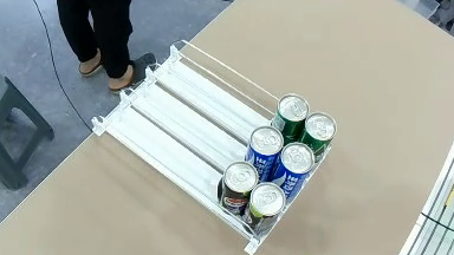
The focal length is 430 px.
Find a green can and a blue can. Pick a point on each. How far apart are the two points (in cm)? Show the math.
Green can: at (318, 135), depth ≈ 63.1 cm
Blue can: at (266, 142), depth ≈ 62.9 cm
Gap in the image plane ≈ 8.5 cm
Depth gap = 63.1 - 62.9 = 0.2 cm
Total distance = √(gap in the image plane² + depth gap²) = √(8.5² + 0.2²) = 8.5 cm
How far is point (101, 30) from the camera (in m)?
1.563
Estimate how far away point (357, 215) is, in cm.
70.9
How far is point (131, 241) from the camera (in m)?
0.709
